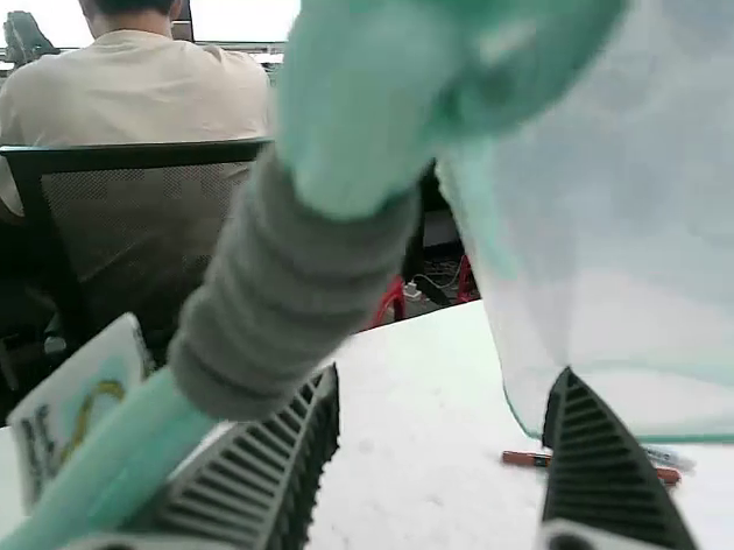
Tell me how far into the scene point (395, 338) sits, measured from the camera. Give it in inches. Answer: 25.4 inches
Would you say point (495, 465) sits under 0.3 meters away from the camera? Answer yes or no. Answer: no
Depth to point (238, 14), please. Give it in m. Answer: 2.158 meters
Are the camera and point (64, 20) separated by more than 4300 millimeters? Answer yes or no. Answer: no
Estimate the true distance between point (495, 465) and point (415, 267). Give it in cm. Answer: 202.1 centimeters
